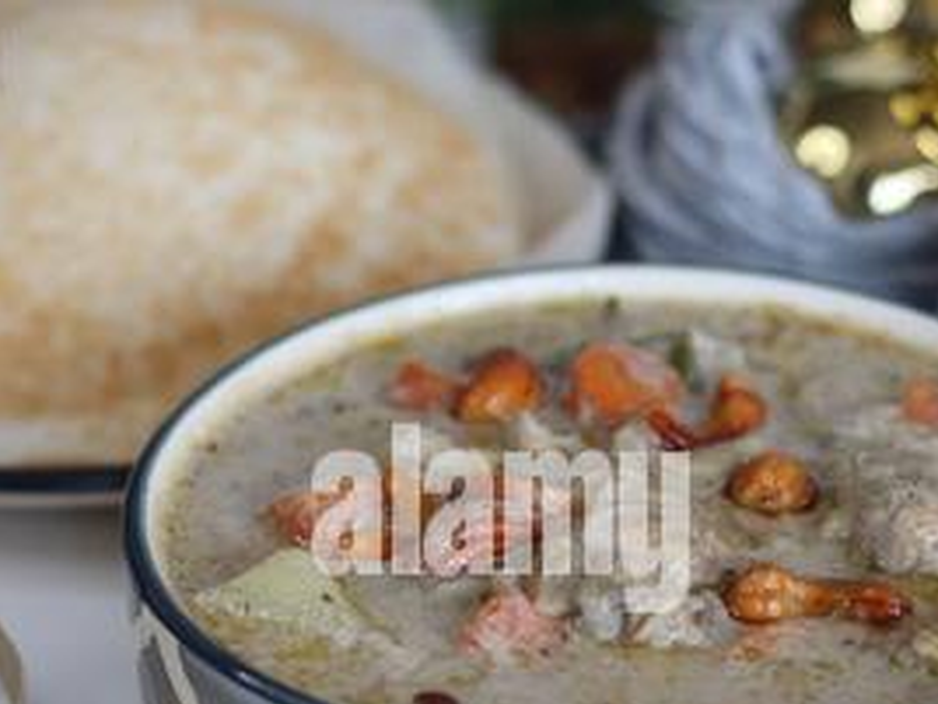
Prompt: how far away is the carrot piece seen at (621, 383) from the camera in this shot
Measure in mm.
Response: Around 633 millimeters

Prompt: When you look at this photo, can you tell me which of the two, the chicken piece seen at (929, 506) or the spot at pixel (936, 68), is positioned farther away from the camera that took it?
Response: The spot at pixel (936, 68)

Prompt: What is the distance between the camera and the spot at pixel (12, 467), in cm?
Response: Around 65.9 centimeters

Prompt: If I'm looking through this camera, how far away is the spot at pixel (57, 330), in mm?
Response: Around 695 millimeters

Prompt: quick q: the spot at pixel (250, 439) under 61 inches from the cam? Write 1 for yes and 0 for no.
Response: 1

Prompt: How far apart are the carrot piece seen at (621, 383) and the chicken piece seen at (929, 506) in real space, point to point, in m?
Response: Around 0.070 meters

